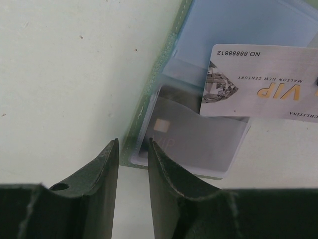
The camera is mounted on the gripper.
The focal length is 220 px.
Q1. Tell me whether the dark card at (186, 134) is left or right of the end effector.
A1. right

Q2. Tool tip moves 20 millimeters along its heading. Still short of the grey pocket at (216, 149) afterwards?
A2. nope

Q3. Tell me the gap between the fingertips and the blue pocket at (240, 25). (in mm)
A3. 105 millimeters

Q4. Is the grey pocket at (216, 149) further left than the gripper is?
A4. nope

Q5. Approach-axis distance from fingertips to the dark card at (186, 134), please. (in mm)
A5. 10 millimeters

